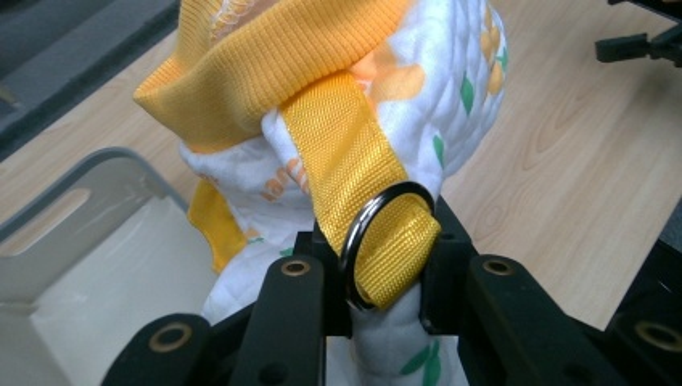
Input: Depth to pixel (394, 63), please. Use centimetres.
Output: Roughly 8.3 cm.
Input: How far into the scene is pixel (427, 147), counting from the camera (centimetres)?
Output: Estimated at 8.6 cm.
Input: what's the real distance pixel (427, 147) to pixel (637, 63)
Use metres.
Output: Around 0.491 m, point to point.
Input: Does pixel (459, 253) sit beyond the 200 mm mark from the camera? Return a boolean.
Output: false
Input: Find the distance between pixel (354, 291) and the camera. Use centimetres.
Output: Somewhere near 7.8 cm.
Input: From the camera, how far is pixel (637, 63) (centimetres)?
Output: The depth is 41.4 cm.
